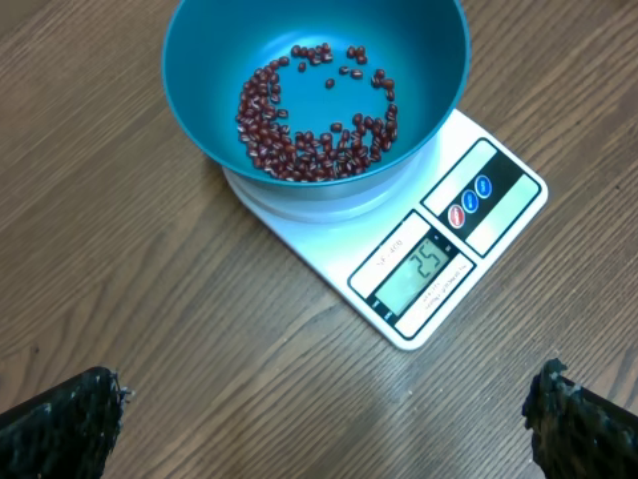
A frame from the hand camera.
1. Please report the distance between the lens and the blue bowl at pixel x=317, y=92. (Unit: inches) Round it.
approximately 12 inches
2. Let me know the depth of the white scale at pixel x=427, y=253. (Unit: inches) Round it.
approximately 11 inches
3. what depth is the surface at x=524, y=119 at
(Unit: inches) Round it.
approximately 13 inches
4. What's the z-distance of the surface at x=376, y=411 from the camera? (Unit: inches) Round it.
approximately 11 inches
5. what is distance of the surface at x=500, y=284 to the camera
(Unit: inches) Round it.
approximately 11 inches
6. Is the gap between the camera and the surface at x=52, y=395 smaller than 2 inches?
no
